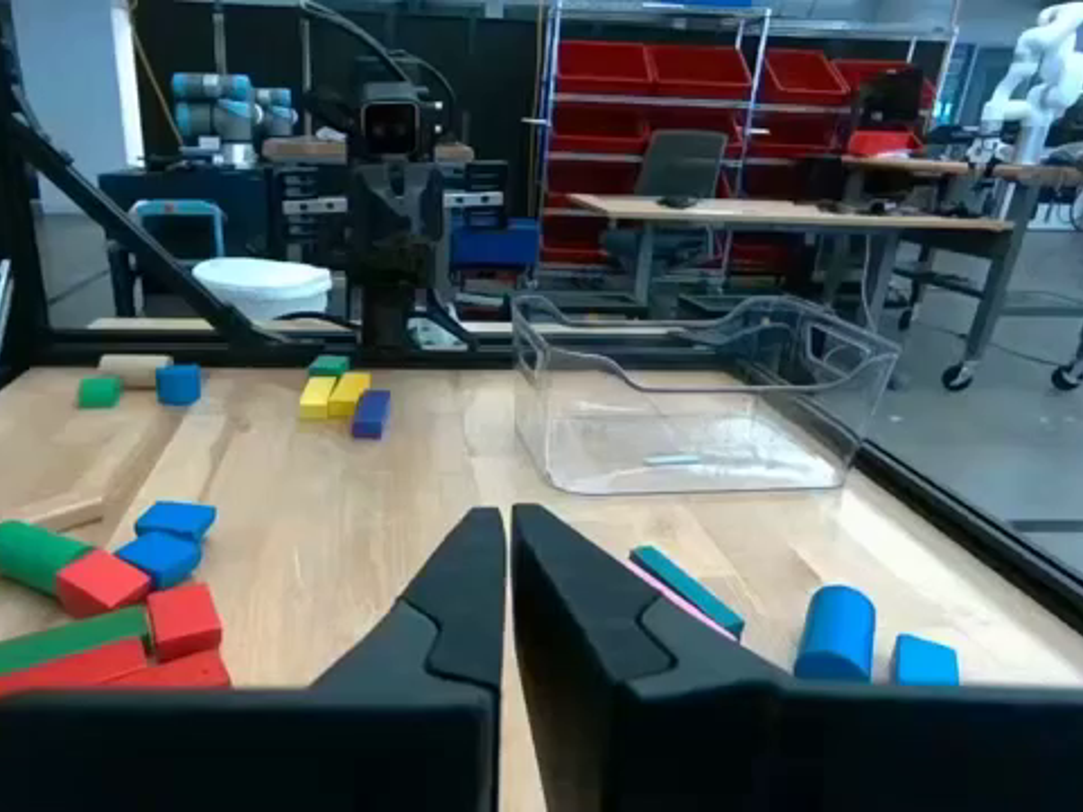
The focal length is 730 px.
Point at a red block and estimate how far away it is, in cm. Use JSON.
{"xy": [183, 607], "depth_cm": 35.6}
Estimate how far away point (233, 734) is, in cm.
3.6
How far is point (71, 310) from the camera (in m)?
3.370
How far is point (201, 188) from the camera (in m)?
2.450
